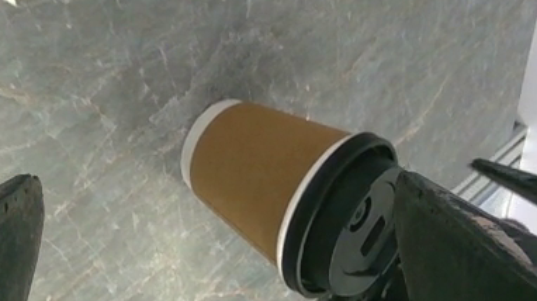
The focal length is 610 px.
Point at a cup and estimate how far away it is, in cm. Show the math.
Position in the image: (294, 176)
Opposite edges: (273, 262), (310, 121)
Span in pixels = √((310 - 273)² + (262 - 121)²) = 146 px
Real span ≈ 7.3 cm
Distance = focal length · real span / span in pixels = 610 · 7.3 / 146 = 30.5 cm
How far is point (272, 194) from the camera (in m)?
0.289
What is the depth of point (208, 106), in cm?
35.2
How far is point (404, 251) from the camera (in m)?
0.138
